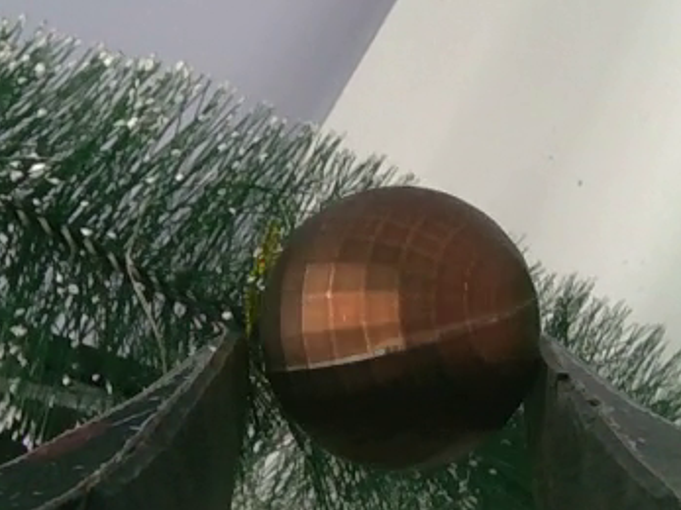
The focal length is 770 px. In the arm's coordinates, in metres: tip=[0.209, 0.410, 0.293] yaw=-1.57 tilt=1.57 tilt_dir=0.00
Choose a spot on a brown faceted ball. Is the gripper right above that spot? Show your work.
Brown faceted ball: at (399, 322)
Going straight down, the gripper lands at: (386, 354)
Offset right in the picture ≈ 0.014 m
Offset up in the picture ≈ -0.008 m (as if seen from straight overhead; perspective puts the point's pixel above the landing spot)
Picture right, in the arm's axes = (cos(yaw), sin(yaw)) = (cos(-1.57), sin(-1.57)) = (0.001, -1.000)
Picture up, in the arm's axes = (-sin(yaw), cos(yaw)) = (1.000, 0.001)
Move = offset right × picture right + offset up × picture up = 0.014 × (0.001, -1.000) + (-0.008) × (1.000, 0.001) = (-0.008, -0.014) m
Target = tip + move = (0.209, 0.410) + (-0.008, -0.014) = (0.201, 0.396) m
Distance to move = √((-0.008)² + (-0.014)²) = 0.016 m
Lined up (within 0.02 m)? 0.016 < 0.02, so yes
